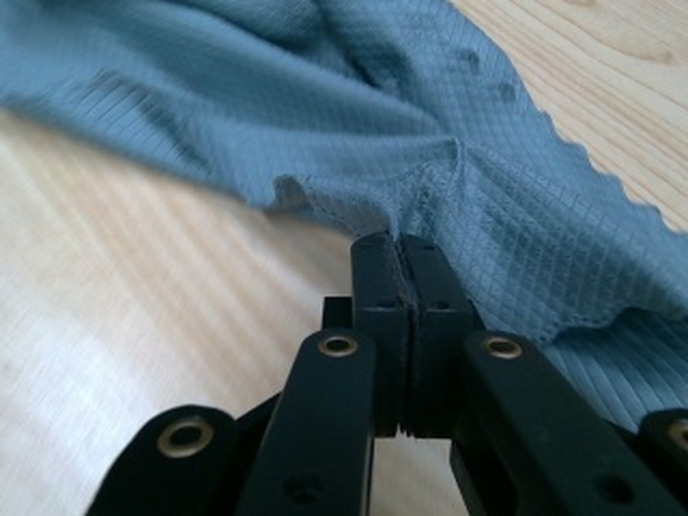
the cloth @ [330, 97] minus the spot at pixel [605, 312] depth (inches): 1
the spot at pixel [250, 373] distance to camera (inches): 4
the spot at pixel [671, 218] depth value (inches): 5
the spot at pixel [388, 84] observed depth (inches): 5
